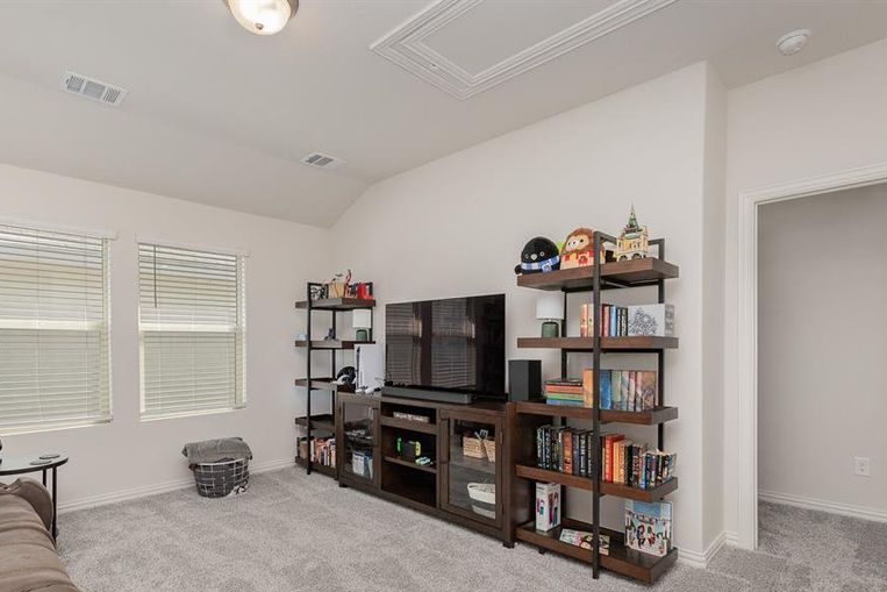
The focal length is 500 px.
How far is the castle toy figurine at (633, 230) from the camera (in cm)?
251.6
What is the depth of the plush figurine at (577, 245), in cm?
265.0
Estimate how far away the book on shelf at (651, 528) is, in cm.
260.4
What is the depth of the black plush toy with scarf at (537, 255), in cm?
285.5
